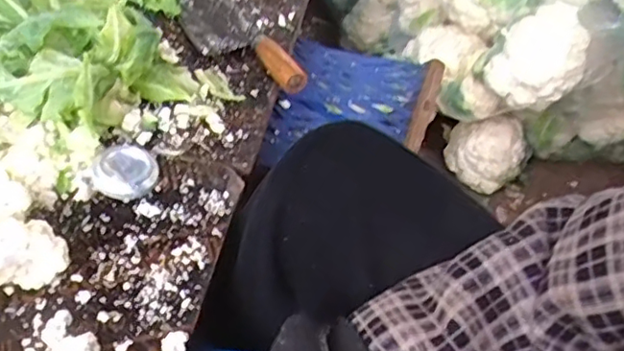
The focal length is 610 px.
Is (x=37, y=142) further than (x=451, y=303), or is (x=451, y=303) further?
(x=37, y=142)

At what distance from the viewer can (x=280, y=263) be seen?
1.637ft

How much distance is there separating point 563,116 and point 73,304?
2.848 ft

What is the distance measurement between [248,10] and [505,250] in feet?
2.140

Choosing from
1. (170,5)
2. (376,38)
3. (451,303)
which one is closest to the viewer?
(451,303)

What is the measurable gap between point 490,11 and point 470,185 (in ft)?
1.060

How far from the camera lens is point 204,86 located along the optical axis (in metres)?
0.747

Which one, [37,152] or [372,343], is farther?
[37,152]

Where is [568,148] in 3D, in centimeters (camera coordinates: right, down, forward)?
(49.2, -5.2, 117.6)

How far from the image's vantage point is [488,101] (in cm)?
99.5

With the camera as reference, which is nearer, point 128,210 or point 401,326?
point 401,326

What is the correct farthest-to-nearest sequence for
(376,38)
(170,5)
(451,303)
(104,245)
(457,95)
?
(376,38) → (457,95) → (170,5) → (104,245) → (451,303)

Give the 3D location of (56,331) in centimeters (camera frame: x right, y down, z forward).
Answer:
(-21.2, 12.9, 50.9)

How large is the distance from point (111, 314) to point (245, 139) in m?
0.253

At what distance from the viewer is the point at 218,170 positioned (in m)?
0.656

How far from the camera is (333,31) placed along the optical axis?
1647 mm

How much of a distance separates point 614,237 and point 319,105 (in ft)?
2.083

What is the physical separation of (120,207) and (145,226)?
0.039 m

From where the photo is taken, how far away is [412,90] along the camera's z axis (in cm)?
92.5

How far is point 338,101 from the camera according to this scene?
2.975ft

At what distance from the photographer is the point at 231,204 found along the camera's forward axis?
62.5 centimetres

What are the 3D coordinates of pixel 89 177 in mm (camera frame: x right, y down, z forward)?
(-223, 2, 617)

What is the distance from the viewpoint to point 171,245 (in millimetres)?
583
